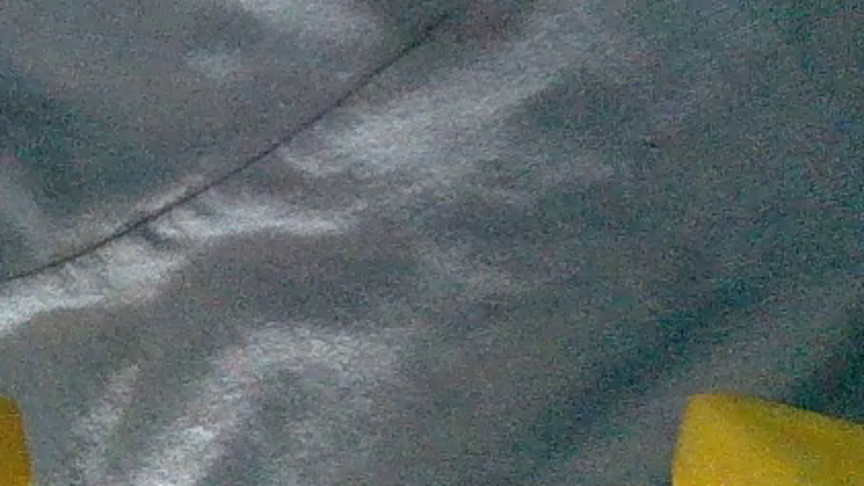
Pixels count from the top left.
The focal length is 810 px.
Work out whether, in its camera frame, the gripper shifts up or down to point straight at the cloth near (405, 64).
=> up
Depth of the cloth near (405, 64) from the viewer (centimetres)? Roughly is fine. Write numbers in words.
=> sixteen centimetres
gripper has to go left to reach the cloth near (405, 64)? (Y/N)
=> N
